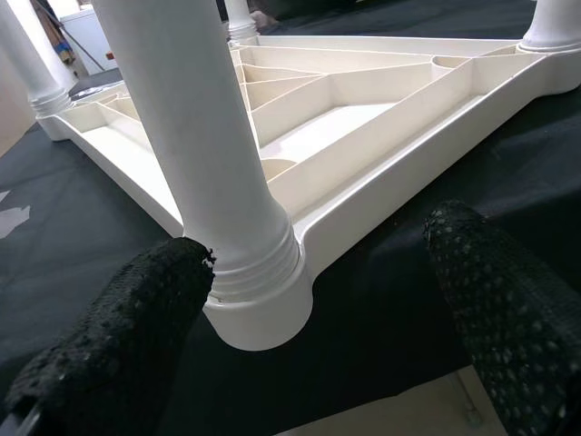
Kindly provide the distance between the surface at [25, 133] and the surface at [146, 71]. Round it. It's about 56 centimeters.
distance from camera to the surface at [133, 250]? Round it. 24 centimeters, roughly.
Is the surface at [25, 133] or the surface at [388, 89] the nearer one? The surface at [388, 89] sits closer.
